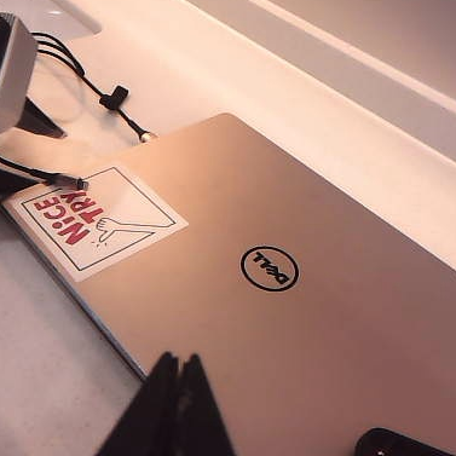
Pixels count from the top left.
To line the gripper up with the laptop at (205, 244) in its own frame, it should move 1.7 centimeters left and 17.0 centimeters down.
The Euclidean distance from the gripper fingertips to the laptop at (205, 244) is 29.3 centimeters.
